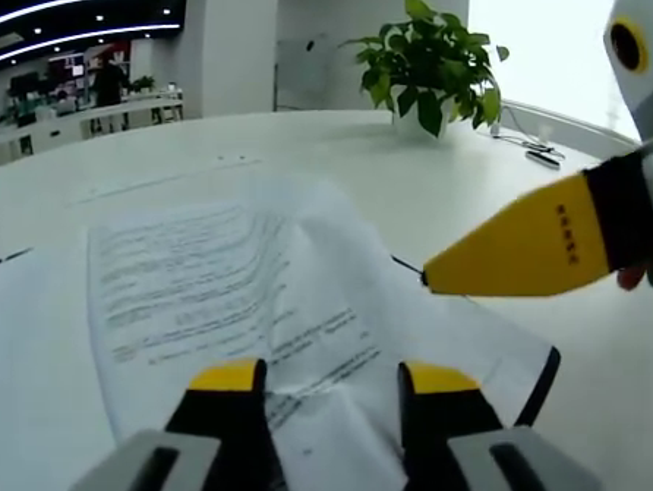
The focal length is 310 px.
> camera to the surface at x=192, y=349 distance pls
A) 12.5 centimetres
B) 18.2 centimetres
A) 12.5 centimetres
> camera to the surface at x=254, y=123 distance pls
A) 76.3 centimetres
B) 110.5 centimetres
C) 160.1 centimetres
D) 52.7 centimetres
A) 76.3 centimetres
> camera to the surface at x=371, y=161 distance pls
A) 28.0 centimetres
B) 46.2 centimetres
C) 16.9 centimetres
B) 46.2 centimetres
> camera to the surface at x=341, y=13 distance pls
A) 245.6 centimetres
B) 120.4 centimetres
A) 245.6 centimetres
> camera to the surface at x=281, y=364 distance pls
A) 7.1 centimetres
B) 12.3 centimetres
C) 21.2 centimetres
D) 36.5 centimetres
B) 12.3 centimetres
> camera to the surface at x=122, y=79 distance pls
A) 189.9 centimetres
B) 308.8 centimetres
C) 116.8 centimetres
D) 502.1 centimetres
B) 308.8 centimetres
